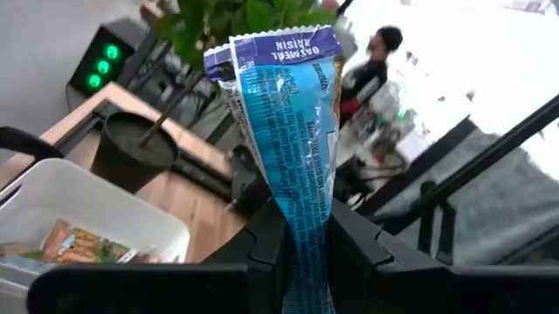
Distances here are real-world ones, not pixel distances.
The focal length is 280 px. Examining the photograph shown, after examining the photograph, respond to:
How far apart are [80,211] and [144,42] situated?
139.7 centimetres

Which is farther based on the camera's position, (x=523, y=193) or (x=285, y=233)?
(x=523, y=193)

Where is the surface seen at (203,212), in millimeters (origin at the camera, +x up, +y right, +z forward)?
(-109, -162, 584)

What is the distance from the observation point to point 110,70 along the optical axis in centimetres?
173.4

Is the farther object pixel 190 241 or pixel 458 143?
pixel 458 143

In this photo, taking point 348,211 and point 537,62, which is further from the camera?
point 537,62

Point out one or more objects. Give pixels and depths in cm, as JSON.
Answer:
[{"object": "blue granola bar", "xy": [289, 113], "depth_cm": 7.8}]

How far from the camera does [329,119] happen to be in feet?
0.27

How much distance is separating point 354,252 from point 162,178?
0.56 metres

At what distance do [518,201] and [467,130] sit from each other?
0.74 m

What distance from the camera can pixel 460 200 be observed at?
237.6cm

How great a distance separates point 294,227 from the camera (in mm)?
84

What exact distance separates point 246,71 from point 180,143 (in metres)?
0.65

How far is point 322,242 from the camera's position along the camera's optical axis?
86 millimetres

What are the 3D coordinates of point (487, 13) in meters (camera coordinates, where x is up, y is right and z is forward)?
(1.718, 2.420, 3.281)

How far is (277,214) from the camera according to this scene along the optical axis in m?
0.08

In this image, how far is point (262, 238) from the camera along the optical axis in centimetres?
6.9

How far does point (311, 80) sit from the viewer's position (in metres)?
0.08
